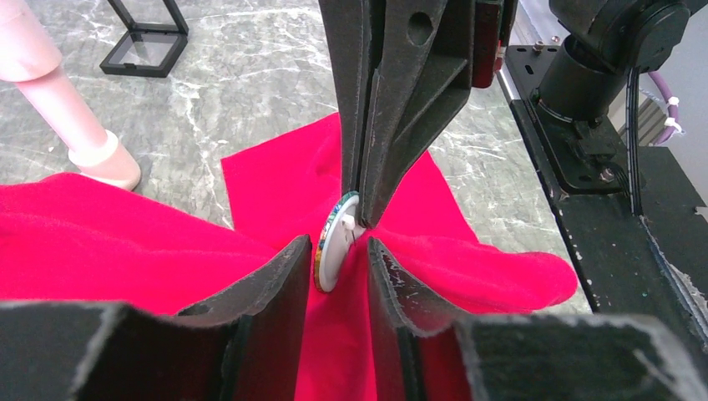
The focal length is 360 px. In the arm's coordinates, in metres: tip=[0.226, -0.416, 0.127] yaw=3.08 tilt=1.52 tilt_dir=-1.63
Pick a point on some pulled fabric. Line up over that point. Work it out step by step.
Pulled fabric: at (99, 246)
Spot straight below the gripper: (338, 244)
Gap right in the picture ≈ -0.159 m
Gap up in the picture ≈ 0.037 m
Picture right, in the arm's axes = (cos(yaw), sin(yaw)) = (cos(3.08), sin(3.08)) = (-0.998, 0.062)
Picture up, in the arm's axes = (-sin(yaw), cos(yaw)) = (-0.062, -0.998)
Move = gap right × picture right + gap up × picture up = -0.159 × (-0.998, 0.062) + 0.037 × (-0.062, -0.998) = (0.156, -0.047) m
New position = tip + move = (0.226, -0.416) + (0.156, -0.047) = (0.382, -0.463) m
Length of the move = √(0.156² + (-0.047)²) = 0.163 m
Lined up before moving (within 0.02 m)? 0.163 ≥ 0.02, so no
